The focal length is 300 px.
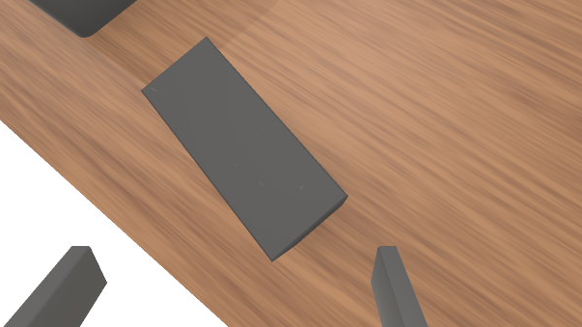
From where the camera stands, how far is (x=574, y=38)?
19.2 centimetres

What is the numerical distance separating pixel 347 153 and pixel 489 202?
9.0cm

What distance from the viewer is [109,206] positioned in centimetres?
21.5

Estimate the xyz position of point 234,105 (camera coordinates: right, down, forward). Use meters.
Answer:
(-0.024, -0.025, 0.129)

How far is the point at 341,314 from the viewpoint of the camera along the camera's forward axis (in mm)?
182

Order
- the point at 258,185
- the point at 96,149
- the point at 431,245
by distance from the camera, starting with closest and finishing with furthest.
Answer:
the point at 258,185
the point at 431,245
the point at 96,149

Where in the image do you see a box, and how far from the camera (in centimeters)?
(244,149), 12.5 centimeters

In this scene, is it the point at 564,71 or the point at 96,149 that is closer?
the point at 564,71

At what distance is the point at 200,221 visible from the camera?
204 mm

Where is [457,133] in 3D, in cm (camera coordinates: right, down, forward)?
(10.7, -1.9, 19.1)

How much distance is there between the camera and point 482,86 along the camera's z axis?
195 millimetres

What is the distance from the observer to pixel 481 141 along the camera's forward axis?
0.189 m

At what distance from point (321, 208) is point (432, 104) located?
128 millimetres

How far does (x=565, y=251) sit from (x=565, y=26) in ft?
0.475

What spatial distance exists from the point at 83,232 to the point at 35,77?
0.448 feet

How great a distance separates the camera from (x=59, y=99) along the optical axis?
238 millimetres

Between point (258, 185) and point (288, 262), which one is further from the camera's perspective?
point (288, 262)

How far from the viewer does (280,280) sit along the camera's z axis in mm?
190
